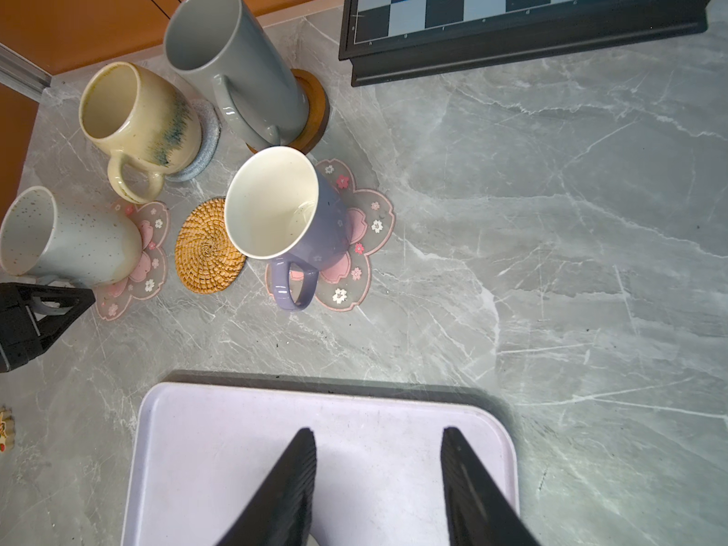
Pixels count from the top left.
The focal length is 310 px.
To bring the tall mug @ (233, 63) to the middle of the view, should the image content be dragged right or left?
right
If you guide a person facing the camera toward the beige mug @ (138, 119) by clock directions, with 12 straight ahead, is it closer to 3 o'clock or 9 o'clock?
3 o'clock
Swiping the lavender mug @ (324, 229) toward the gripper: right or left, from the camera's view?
right
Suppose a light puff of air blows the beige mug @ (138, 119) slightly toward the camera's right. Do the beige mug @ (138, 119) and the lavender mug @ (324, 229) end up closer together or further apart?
closer together
